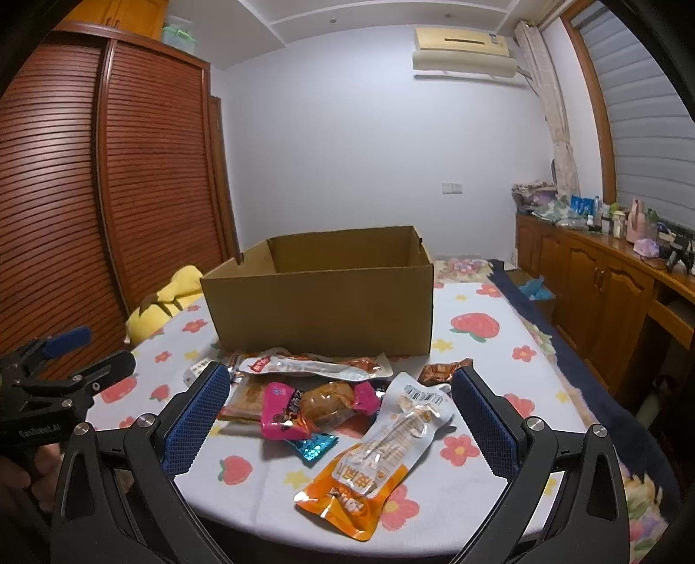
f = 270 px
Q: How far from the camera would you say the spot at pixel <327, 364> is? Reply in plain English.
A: Measured from the camera, the spot at pixel <327, 364> is 28.8 cm away.
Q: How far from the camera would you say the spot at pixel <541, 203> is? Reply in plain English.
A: Measured from the camera, the spot at pixel <541, 203> is 152.7 cm away.
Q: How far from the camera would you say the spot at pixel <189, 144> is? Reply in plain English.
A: Measured from the camera, the spot at pixel <189, 144> is 104.2 cm away.
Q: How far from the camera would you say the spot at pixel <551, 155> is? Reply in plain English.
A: Measured from the camera, the spot at pixel <551, 155> is 158.1 cm away.
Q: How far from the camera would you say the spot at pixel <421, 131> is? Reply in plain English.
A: Measured from the camera, the spot at pixel <421, 131> is 180.1 cm away.
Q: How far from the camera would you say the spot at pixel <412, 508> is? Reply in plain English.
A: Measured from the camera, the spot at pixel <412, 508> is 14.6 cm away.
